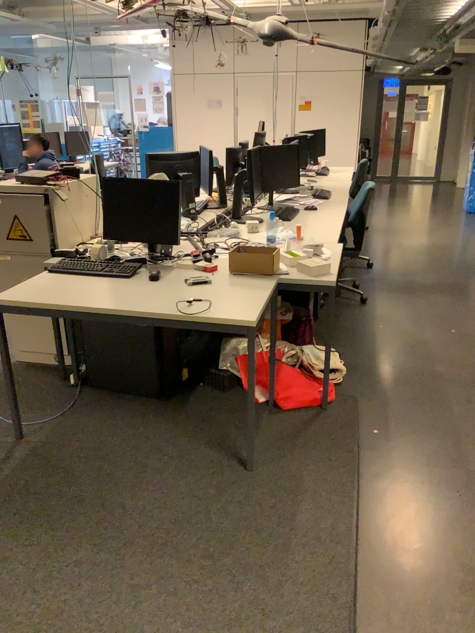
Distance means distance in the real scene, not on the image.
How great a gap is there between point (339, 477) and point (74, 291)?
1.45m

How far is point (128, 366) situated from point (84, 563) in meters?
1.22

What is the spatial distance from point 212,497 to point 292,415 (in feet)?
2.44

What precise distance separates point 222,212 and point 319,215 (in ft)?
2.58

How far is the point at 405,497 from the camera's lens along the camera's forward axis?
2.18 m

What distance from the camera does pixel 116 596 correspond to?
173 centimetres

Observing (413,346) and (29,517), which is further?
(413,346)

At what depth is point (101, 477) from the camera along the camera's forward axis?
230cm

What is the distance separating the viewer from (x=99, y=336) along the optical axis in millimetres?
2941

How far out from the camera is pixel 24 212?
304 centimetres

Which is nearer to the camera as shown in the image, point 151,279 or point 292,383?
point 151,279

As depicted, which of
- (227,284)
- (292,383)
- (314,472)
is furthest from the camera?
(292,383)

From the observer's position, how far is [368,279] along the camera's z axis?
495 cm

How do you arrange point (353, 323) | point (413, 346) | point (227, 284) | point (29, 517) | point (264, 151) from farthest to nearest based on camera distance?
point (264, 151)
point (353, 323)
point (413, 346)
point (227, 284)
point (29, 517)

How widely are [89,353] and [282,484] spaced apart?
1.37 m

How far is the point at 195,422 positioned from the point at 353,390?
950 millimetres

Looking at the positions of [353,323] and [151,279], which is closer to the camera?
[151,279]

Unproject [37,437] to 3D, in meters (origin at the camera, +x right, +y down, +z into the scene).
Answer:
(-0.97, 0.62, 2.57)

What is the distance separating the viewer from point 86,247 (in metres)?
3.01

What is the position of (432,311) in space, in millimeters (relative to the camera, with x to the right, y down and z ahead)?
(1570, 16, 4207)

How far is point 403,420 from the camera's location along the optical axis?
8.96 feet

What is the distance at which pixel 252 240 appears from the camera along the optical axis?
11.0ft

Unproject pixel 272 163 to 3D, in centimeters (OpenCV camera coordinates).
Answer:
(30, -122, 439)
